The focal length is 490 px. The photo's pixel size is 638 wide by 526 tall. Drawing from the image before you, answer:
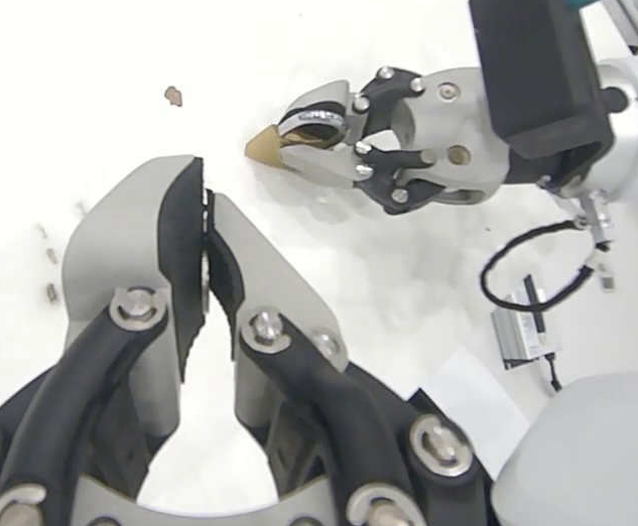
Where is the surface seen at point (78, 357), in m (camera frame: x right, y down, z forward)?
(-0.040, 0.016, 0.077)

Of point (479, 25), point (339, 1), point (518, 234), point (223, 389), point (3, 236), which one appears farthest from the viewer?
point (518, 234)

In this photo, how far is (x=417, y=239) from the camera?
0.372m

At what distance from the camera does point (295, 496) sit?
6.9 cm

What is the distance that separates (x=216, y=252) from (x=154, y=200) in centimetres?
2.0

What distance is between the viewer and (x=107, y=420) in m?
0.077

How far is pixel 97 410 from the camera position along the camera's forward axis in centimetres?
7.4

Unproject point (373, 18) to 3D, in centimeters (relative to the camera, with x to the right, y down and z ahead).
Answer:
(4.7, -20.0, 38.9)

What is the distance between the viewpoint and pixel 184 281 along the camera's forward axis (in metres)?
0.109

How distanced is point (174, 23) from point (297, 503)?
0.301 m

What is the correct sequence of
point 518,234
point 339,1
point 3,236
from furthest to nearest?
point 518,234 > point 339,1 > point 3,236

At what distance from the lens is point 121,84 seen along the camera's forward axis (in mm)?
261

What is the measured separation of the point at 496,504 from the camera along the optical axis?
1.084 ft

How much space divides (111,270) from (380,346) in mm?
262

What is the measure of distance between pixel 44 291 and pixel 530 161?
0.255 metres

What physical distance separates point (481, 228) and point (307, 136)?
0.193 metres

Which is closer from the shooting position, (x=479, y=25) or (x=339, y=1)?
(x=479, y=25)

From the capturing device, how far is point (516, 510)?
1.036 ft

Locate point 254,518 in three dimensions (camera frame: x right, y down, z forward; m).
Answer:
(-0.008, 0.033, 0.065)

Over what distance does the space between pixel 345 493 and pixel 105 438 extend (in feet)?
0.126

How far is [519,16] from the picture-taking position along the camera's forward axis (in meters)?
0.183

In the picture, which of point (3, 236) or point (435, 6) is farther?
point (435, 6)
